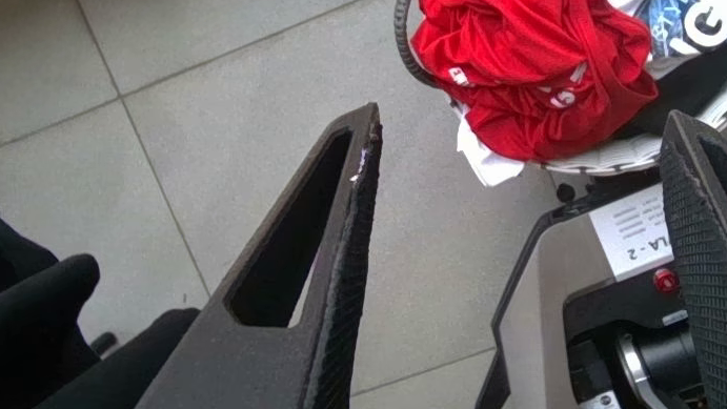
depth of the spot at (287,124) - 120.8 cm.
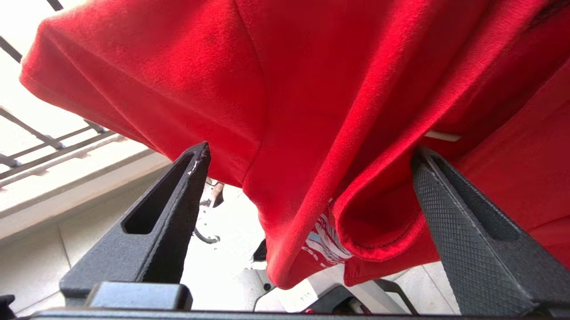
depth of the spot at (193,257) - 120.1 cm.
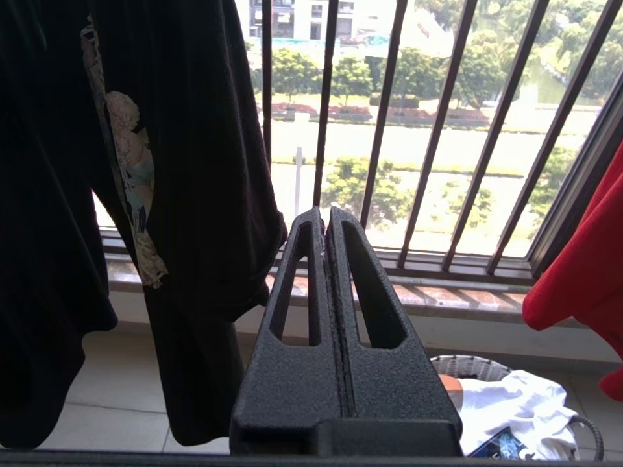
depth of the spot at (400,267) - 136.2 cm.
